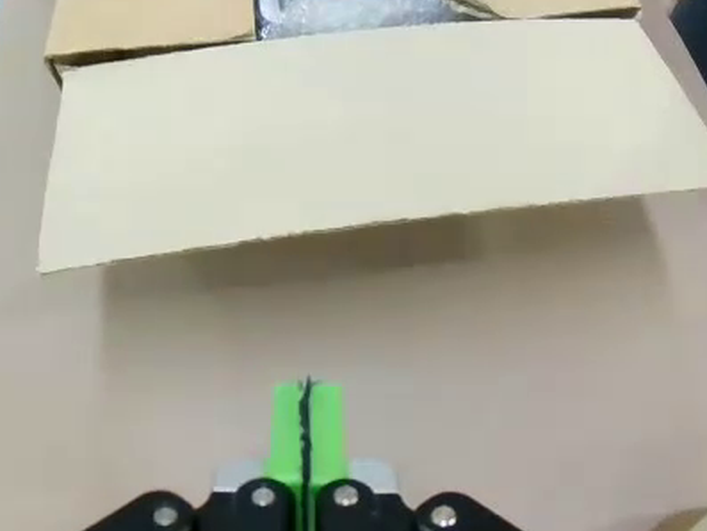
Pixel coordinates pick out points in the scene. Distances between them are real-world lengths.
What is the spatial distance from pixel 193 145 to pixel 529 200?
0.511 feet

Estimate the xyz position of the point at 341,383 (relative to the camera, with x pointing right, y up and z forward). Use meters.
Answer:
(-0.006, -0.066, 0.352)

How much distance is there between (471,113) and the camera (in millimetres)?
299

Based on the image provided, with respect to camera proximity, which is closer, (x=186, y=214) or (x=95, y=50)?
(x=186, y=214)

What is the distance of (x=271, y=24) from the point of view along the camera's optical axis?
0.337 meters

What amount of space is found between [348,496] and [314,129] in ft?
0.678

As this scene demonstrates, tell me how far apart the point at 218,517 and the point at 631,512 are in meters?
0.298

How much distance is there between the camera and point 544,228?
398 millimetres

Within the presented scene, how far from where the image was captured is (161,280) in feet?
1.225

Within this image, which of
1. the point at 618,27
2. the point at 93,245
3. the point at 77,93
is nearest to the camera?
the point at 93,245

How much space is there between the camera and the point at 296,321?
14.43 inches

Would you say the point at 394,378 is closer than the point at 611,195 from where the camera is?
No

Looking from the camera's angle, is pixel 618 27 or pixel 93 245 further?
pixel 618 27

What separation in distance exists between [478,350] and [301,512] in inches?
10.09

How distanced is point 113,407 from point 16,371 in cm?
6.8

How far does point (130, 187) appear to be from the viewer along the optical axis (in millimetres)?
277

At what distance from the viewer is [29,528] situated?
12.01 inches

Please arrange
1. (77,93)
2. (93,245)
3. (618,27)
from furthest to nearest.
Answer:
(618,27)
(77,93)
(93,245)

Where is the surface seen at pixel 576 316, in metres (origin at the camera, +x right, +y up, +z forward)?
(0.137, -0.031, 0.374)

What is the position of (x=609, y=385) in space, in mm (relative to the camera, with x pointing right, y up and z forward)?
(154, -71, 356)

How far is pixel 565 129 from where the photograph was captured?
29.5 centimetres

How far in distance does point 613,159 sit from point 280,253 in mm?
201

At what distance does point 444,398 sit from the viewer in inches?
13.81
